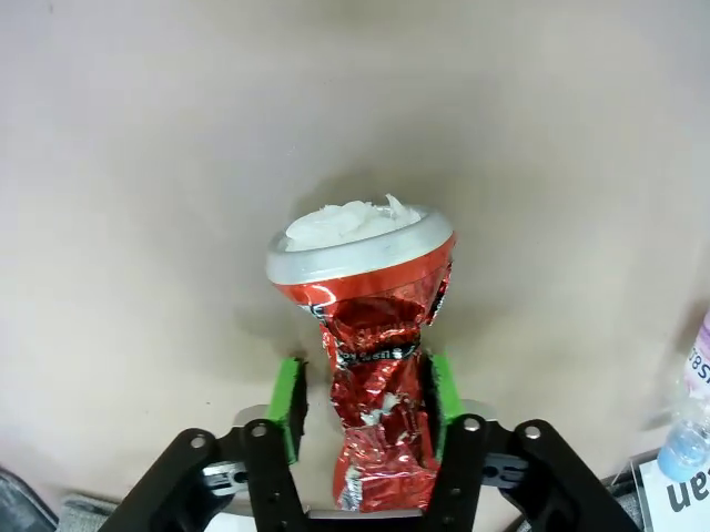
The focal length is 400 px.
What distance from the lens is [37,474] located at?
0.21 meters

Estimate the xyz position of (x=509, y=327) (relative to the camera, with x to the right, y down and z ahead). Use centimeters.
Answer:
(6.1, 2.1, 15.1)

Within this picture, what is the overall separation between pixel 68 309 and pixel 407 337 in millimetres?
146

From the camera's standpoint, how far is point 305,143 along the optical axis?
0.391 feet

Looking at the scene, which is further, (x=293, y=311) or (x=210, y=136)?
(x=293, y=311)

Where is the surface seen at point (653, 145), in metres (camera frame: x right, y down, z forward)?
(0.113, -0.048, 0.117)

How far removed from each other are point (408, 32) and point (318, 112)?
37 mm

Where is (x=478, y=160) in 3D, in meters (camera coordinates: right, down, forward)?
(0.039, -0.037, 0.122)

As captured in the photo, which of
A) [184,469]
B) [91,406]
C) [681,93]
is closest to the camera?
[184,469]

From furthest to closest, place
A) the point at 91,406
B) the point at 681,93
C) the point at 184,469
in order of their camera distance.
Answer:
the point at 91,406
the point at 681,93
the point at 184,469

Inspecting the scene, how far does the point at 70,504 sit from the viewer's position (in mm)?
216

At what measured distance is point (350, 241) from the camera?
10.1cm

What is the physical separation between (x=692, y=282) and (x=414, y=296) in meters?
0.15

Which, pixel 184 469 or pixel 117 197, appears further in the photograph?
pixel 117 197

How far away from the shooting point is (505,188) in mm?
126

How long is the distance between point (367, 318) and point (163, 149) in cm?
8.6

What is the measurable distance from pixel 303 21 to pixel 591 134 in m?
0.10

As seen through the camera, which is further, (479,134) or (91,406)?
(91,406)

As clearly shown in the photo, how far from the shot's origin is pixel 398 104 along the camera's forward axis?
11.4 centimetres

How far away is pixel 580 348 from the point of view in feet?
0.52

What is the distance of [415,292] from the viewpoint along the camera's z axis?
104 mm

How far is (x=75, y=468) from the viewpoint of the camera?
8.00 inches

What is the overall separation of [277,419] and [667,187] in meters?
0.17
